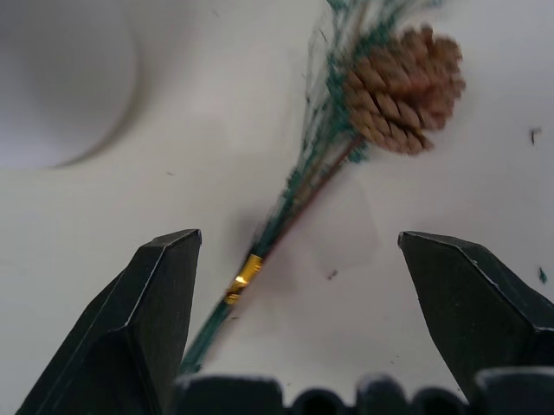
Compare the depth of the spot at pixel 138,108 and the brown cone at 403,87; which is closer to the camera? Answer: the brown cone at 403,87
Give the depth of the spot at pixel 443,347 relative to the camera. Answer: 81 millimeters
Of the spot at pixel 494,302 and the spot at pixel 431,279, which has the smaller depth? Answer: the spot at pixel 494,302
